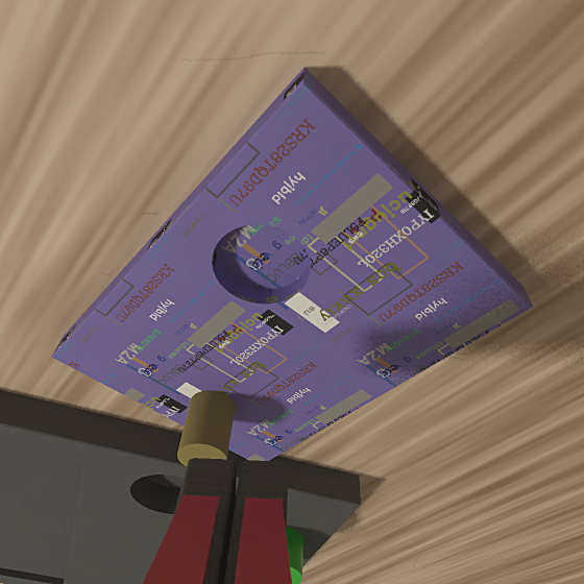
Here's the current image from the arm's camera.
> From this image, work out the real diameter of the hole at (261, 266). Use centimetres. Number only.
2.6
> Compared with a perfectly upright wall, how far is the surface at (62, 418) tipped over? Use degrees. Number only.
0
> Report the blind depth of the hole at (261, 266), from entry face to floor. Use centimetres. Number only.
0.6
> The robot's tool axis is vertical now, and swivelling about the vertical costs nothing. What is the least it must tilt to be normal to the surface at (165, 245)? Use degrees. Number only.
1
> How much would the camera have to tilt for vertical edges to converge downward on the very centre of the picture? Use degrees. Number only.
40
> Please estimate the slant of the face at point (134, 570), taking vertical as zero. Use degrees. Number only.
90
